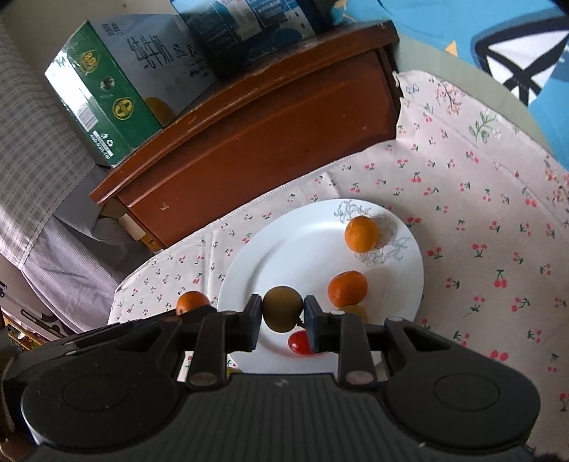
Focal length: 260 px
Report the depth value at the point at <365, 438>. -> 37 millimeters
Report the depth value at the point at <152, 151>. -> 302 millimeters
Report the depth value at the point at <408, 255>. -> 207 millimeters
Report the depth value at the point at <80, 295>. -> 522 millimeters
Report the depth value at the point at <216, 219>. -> 411 millimeters
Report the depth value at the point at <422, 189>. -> 260 millimeters
